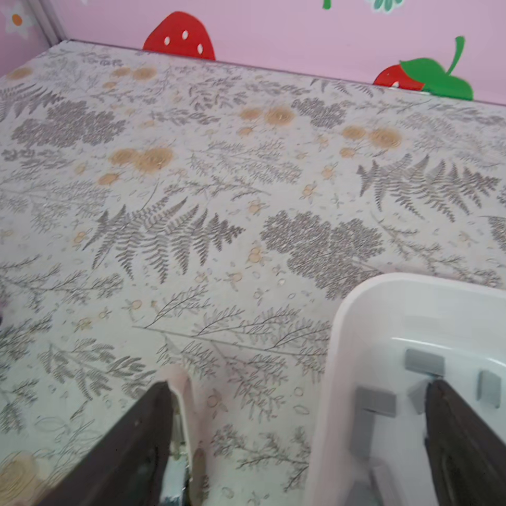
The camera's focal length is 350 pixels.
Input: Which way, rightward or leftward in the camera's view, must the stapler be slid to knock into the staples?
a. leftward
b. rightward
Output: b.
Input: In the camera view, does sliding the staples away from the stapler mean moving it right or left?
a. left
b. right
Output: b.
